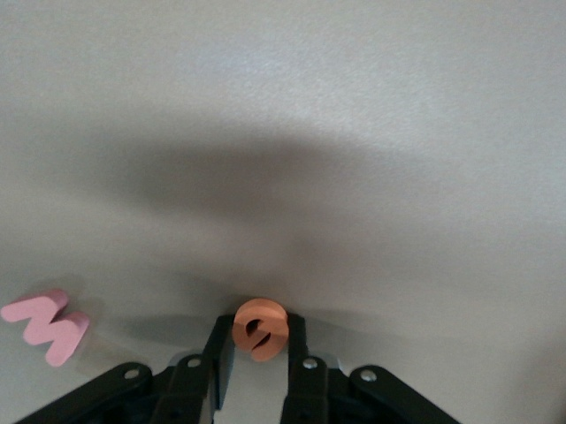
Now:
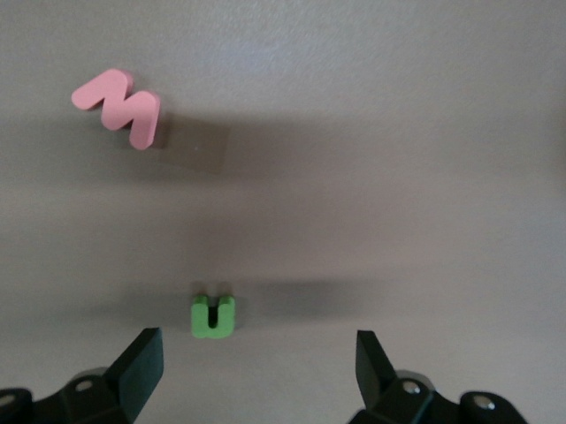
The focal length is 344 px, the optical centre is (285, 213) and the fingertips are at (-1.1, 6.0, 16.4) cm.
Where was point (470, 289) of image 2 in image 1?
out of view
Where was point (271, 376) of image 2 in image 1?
out of view
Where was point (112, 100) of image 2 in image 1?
[38, 321]
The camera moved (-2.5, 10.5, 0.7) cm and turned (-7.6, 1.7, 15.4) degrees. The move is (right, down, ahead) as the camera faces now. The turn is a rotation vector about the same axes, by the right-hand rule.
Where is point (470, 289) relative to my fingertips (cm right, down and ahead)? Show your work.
In image 1: out of view, so can't triangulate
Depth ≈ 20.8 cm
Right of the camera ≈ 11.4 cm
Down from the camera ≈ 4.7 cm
Offset = (right, down, depth) − fingertips = (11.4, 4.7, 20.8) − (-1.1, 6.0, 16.4) = (12.5, -1.3, 4.4) cm
Is that point where the fingertips would close? no
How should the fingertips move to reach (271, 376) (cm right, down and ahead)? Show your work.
In image 1: out of view, so can't triangulate
Depth ≈ 21.6 cm
Right of the camera ≈ -0.8 cm
Down from the camera ≈ 10.4 cm
Offset = (right, down, depth) − fingertips = (-0.8, 10.4, 21.6) − (-1.1, 6.0, 16.4) = (0.3, 4.4, 5.2) cm
Is that point where the fingertips would close? no
